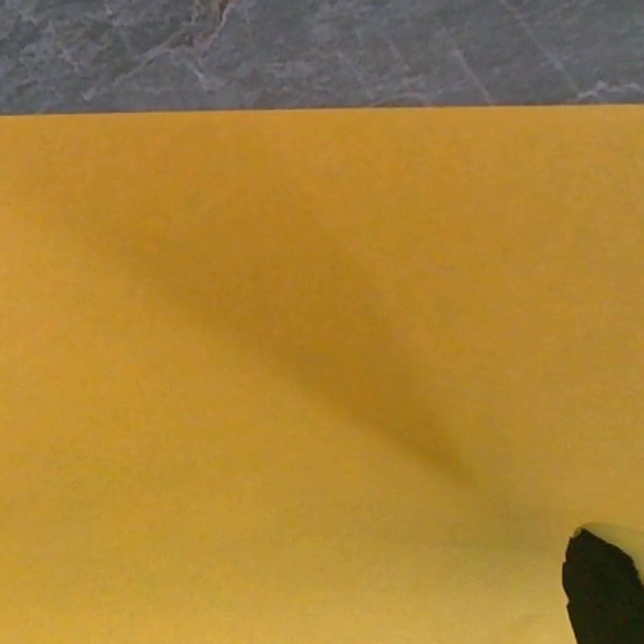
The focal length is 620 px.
In the tool frame, what's the up-or-down component of the offset to the paper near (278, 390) from the tool axis?
A. 2.1 cm down B. 2.1 cm up
B
the depth at the paper?
A. 5.9 cm B. 3.6 cm C. 2.1 cm D. 9.8 cm
D
What's the left-right separation from the fingertips to the paper in centimeters?
0.2 cm right
